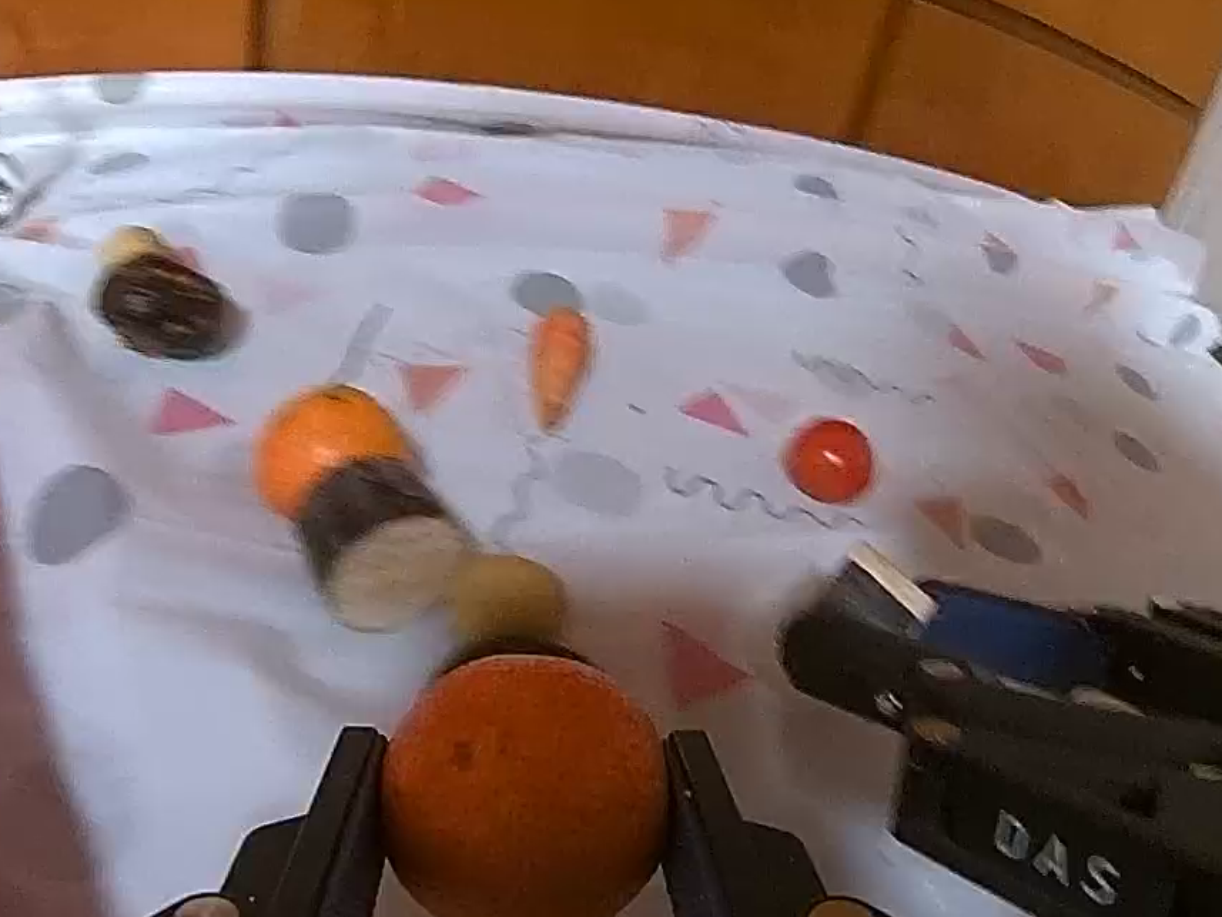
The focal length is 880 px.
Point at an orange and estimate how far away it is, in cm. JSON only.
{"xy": [522, 770], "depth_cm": 10.1}
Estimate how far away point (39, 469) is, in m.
0.216
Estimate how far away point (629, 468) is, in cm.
28.5
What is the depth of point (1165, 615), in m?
0.164
